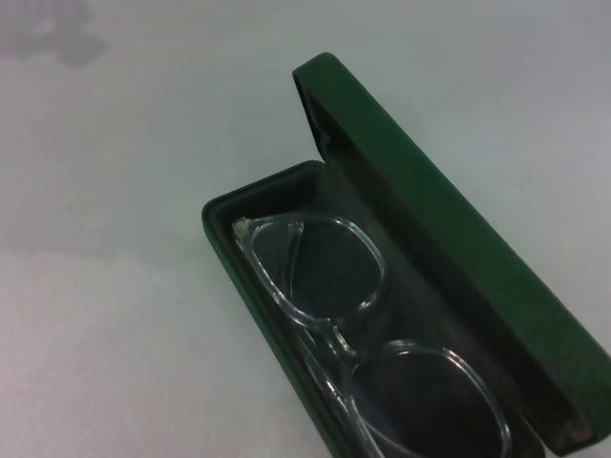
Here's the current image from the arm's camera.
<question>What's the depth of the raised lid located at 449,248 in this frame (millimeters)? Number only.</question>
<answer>182</answer>
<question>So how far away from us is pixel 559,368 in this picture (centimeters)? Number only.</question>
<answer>16.3</answer>
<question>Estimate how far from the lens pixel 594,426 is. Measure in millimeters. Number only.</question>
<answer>157</answer>
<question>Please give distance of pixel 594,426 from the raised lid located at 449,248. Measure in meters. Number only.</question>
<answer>0.063</answer>
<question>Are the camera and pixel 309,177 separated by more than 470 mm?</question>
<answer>no</answer>
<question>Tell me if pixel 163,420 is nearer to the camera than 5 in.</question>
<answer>no</answer>
